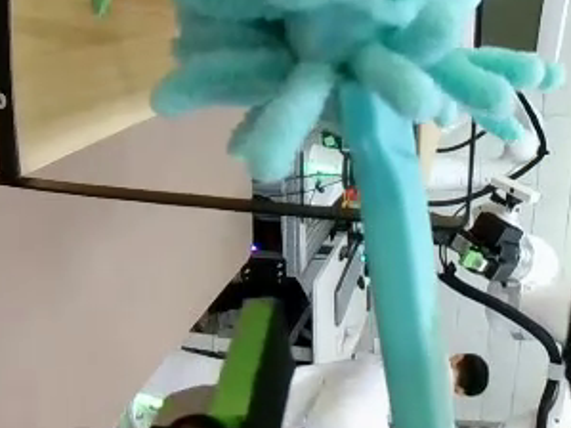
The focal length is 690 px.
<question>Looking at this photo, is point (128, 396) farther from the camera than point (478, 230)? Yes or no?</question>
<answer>No</answer>
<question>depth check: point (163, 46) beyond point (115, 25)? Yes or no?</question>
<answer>Yes</answer>
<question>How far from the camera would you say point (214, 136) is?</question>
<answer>0.968 m</answer>
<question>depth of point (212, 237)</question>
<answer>1.000 m</answer>
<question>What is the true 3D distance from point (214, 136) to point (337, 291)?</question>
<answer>1.554 m</answer>
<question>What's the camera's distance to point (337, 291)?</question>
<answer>2.449 m</answer>
